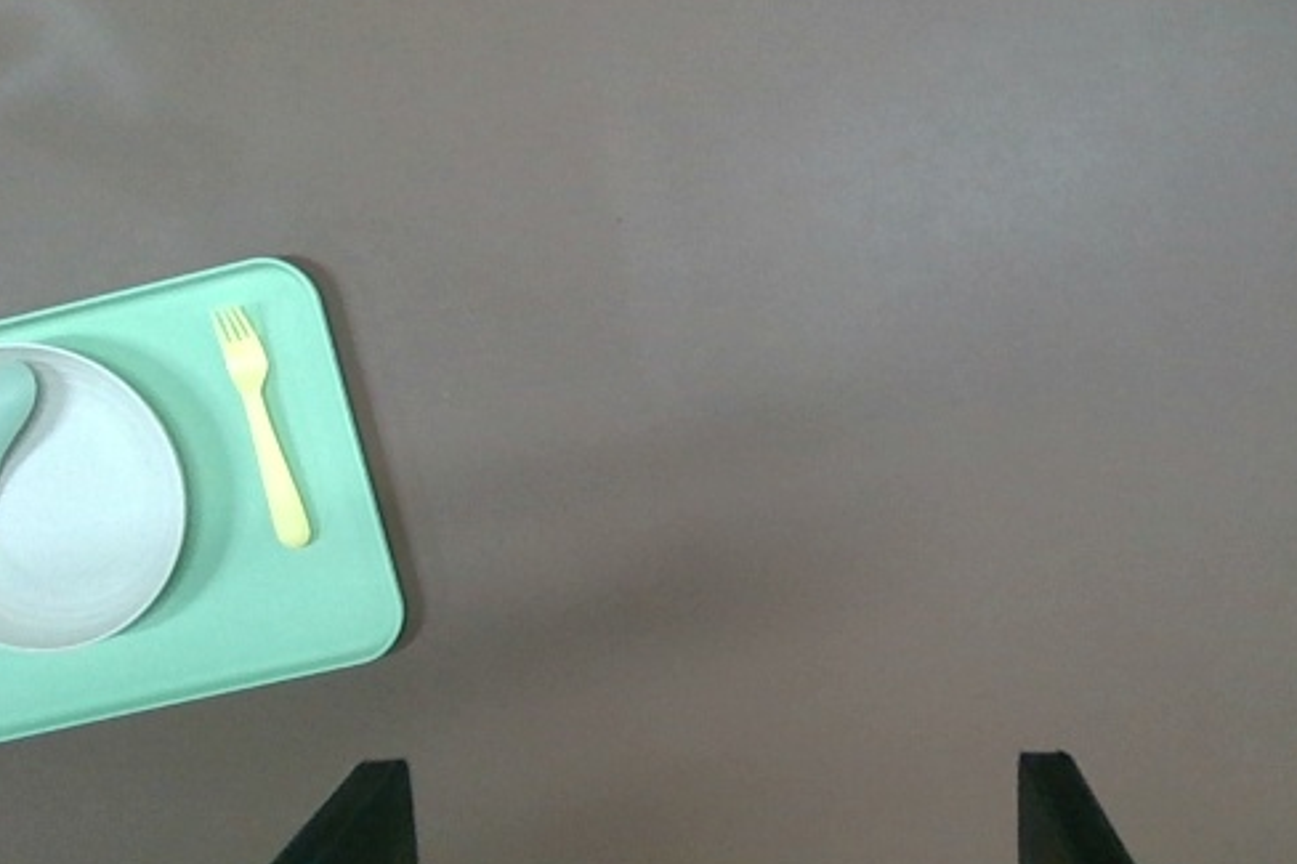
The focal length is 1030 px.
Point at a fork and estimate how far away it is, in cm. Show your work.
Position in the image: (243, 352)
Opposite edges: (230, 306), (301, 545)
Span in pixels = sqrt((301 - 230)**2 + (545 - 306)**2) = 249 px
Physical span ~ 15.8 cm
Depth = focal length * physical span / span in pixels = 1030 * 15.8 / 249 = 65.4 cm
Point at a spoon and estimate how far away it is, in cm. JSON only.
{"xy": [1, 402], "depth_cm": 64.4}
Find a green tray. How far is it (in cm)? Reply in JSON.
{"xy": [251, 615], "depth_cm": 66.5}
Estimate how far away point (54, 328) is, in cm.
65.0
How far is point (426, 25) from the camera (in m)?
0.62
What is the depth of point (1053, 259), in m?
0.63
